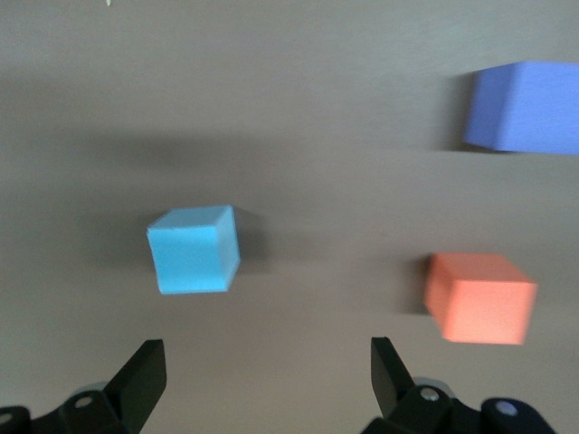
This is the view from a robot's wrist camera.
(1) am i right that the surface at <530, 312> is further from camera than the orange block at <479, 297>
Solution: yes
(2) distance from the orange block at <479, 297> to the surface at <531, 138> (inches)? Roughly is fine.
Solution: roughly 5 in
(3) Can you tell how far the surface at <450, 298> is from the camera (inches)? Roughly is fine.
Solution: roughly 12 in
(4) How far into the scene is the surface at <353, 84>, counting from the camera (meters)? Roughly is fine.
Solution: roughly 0.29 m
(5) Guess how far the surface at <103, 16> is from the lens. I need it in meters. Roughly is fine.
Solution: roughly 0.29 m
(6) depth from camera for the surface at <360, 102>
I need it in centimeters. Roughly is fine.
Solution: roughly 30 cm
